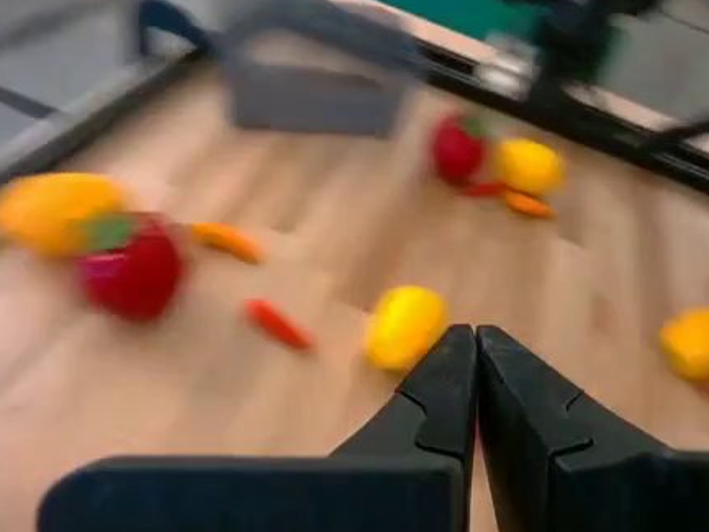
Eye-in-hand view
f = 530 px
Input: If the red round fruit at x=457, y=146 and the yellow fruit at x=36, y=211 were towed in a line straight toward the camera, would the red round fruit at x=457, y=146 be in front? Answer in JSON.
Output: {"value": "no"}
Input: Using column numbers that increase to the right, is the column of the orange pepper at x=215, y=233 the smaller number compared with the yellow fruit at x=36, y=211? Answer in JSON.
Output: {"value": "no"}
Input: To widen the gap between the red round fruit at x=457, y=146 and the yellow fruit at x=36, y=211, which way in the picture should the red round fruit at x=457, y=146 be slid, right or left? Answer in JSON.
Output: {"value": "right"}
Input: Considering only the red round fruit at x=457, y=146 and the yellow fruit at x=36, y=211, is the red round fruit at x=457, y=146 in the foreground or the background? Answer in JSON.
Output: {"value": "the background"}
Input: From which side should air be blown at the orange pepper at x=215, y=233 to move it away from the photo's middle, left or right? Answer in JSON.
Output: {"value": "right"}
